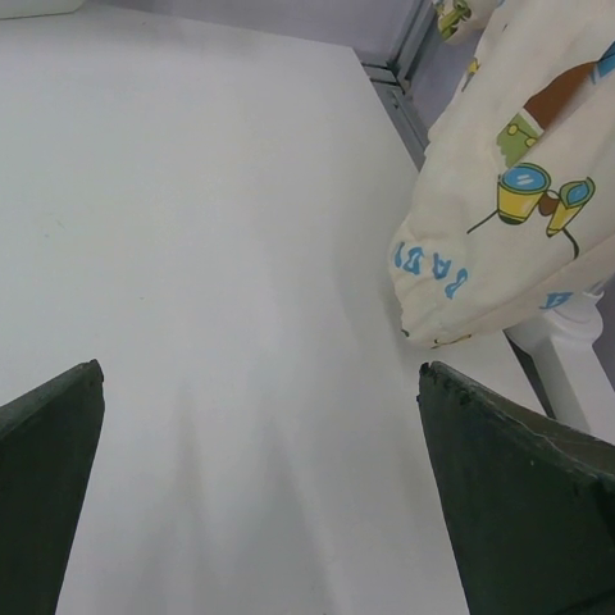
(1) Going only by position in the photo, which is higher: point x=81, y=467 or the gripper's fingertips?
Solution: the gripper's fingertips
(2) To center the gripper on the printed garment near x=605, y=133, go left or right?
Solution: right
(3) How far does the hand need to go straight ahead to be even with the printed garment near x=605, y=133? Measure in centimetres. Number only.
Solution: 8.2
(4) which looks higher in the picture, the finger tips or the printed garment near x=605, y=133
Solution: the printed garment near x=605, y=133
